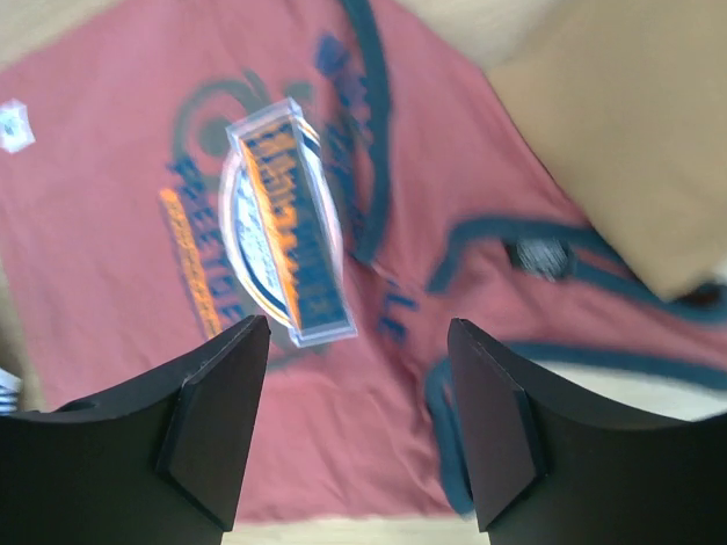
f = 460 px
Find the distance between the surface at column 412, row 71 and the camera. (Unit: cm) 31.6 cm
Check whether the surface at column 195, row 343 lies at a greater depth than the surface at column 312, row 183. (Y/N) Y
Looking at this photo, what's the depth of the surface at column 223, row 252, in cm? 38.8 cm
